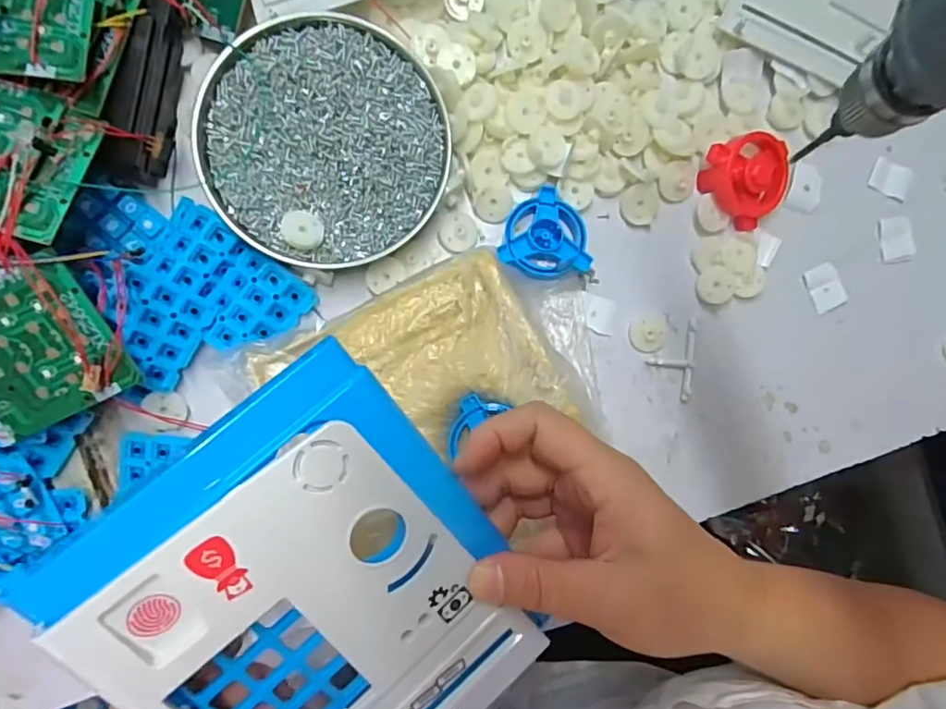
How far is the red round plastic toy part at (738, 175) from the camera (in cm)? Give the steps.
Edges: (717, 208), (785, 142)
True size ≈ 5.7 cm
Apparent size = sqrt((785 - 717)^2 + (208 - 142)^2) = 95 px
Focal length ≈ 580 px
Distance from the camera = focal length * true size / apparent size = 580 * 5.7 / 95 = 34.8 cm
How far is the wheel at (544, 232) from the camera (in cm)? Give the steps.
Edges: (545, 184), (545, 280)
True size ≈ 5.7 cm
Apparent size = 280 - 184 = 96 px
Distance from the camera = focal length * true size / apparent size = 580 * 5.7 / 96 = 34.4 cm
